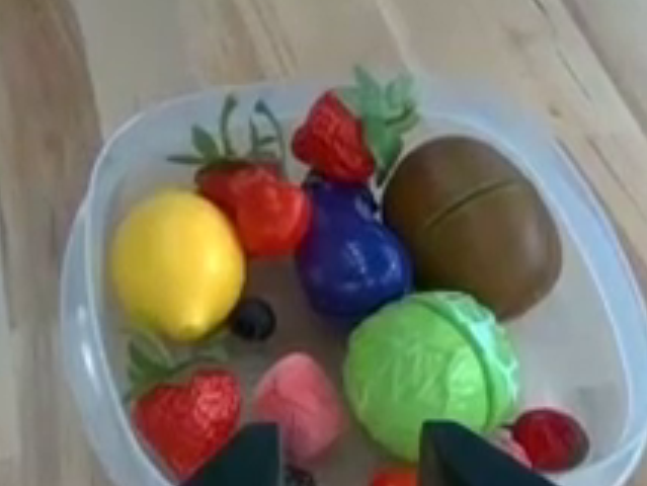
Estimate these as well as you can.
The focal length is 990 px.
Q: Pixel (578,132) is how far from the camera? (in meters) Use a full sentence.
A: From the viewpoint of this photo, pixel (578,132) is 0.427m away.
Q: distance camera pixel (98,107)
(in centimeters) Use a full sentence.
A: Pixel (98,107) sits 40.2cm from the camera.
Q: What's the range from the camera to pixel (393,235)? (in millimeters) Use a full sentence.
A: From where the picture was taken, pixel (393,235) is about 323mm away.
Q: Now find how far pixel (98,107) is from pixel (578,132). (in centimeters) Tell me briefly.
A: Straight-line distance, pixel (578,132) to pixel (98,107): 20.1cm.
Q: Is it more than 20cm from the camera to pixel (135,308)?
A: yes
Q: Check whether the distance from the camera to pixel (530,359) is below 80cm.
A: yes
